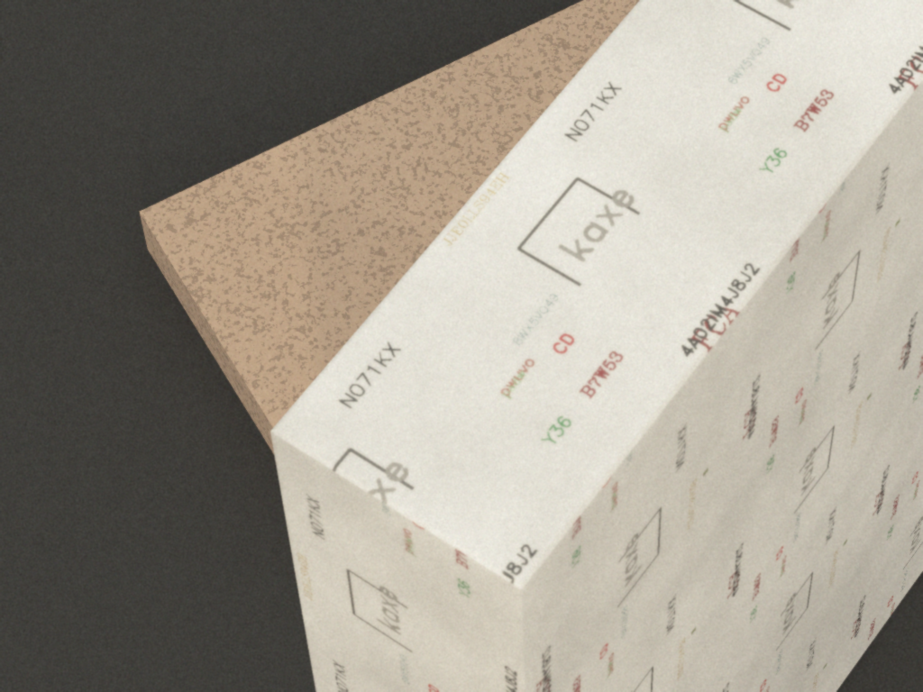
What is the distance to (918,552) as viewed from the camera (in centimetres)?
85.3

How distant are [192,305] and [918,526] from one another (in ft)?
0.752

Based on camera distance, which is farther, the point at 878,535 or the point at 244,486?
the point at 244,486

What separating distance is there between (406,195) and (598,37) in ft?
0.273

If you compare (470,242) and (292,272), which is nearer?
(470,242)

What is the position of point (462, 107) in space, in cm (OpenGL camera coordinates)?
(0.0, 7.4, -93.5)

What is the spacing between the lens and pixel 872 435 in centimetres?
72.0

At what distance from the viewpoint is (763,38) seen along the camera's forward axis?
0.597 meters

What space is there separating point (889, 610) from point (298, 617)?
0.169 meters

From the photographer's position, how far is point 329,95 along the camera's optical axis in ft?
3.174

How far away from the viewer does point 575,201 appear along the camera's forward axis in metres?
0.579

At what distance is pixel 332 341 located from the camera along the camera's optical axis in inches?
35.17

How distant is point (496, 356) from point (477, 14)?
1.426ft

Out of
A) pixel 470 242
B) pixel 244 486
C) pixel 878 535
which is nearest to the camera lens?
pixel 470 242

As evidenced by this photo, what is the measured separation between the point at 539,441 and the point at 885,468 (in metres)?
0.222

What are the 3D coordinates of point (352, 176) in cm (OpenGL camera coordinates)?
(-3.3, 5.2, -92.4)

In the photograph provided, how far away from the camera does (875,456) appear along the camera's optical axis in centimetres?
73.6

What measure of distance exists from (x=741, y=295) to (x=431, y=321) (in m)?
0.058

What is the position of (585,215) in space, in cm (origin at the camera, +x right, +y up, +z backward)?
(2.4, 2.5, -57.7)

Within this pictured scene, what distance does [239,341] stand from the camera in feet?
2.934

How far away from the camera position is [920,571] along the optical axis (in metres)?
0.871

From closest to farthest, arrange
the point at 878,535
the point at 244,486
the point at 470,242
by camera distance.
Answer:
the point at 470,242, the point at 878,535, the point at 244,486
